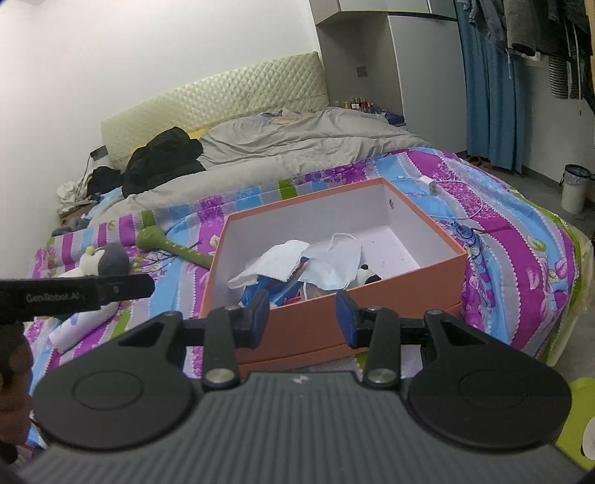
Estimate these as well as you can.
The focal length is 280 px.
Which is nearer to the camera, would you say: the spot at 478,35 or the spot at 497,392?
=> spot at 497,392
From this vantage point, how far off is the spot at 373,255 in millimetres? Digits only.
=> 527
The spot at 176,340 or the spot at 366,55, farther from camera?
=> spot at 366,55
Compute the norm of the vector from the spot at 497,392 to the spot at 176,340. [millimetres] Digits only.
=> 87
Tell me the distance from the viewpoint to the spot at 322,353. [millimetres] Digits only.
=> 336
